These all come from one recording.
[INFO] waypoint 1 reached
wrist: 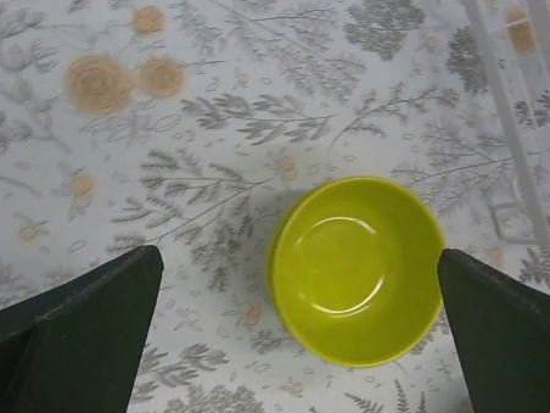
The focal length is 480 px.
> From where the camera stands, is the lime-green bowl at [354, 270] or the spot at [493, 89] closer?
the lime-green bowl at [354, 270]
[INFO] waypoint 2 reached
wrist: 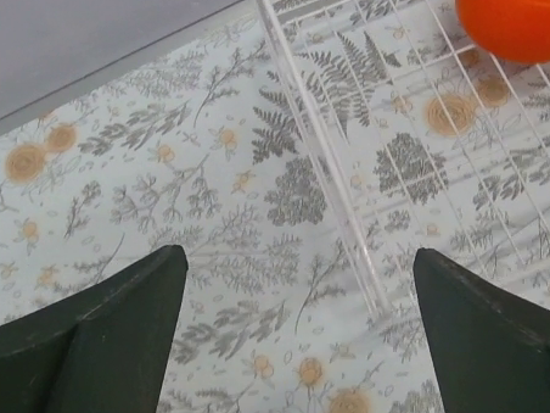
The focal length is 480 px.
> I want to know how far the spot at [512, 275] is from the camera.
about 35.2 cm
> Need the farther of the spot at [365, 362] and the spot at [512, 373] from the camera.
the spot at [365, 362]
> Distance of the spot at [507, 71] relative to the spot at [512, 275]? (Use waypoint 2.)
about 17.6 cm
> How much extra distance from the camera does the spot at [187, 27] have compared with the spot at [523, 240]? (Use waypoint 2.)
about 12.6 cm
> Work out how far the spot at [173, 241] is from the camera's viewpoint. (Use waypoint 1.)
about 32.7 cm
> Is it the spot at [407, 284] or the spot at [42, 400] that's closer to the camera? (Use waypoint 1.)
the spot at [42, 400]
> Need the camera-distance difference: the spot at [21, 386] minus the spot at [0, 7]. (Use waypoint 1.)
about -22.0 cm
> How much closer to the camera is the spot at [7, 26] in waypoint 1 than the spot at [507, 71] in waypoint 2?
9.5 cm
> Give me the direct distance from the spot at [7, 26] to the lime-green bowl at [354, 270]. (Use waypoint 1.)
about 27.1 cm
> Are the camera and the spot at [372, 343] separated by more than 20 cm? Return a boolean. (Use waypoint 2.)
true
